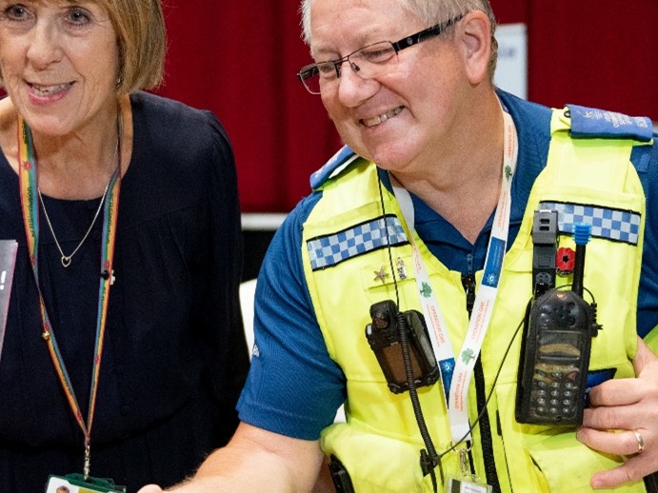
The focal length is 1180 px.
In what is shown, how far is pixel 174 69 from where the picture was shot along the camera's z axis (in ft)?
18.3

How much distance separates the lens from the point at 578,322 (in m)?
1.79

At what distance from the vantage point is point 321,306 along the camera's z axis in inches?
77.1

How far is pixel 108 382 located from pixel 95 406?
52mm

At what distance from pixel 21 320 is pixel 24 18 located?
0.58m

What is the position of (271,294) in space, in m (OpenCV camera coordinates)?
(-0.10, 0.08, 2.05)

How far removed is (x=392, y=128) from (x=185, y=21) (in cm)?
379

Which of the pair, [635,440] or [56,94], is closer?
[635,440]

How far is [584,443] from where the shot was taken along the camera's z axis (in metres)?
1.84

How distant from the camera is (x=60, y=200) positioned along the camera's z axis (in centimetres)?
223

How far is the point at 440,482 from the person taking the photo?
1.86 metres

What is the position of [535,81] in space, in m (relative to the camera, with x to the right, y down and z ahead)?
(0.91, -0.73, 5.39)

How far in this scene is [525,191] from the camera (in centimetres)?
195

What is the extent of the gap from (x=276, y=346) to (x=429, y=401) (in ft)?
0.93

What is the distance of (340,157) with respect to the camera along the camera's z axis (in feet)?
6.93

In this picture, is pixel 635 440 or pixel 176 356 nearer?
pixel 635 440

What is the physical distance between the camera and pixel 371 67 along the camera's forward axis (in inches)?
75.1

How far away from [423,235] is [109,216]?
629 mm

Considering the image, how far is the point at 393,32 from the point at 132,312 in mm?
737

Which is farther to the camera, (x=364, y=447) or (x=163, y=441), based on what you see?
(x=163, y=441)

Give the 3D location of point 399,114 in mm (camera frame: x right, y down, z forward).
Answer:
(112, -212, 1926)
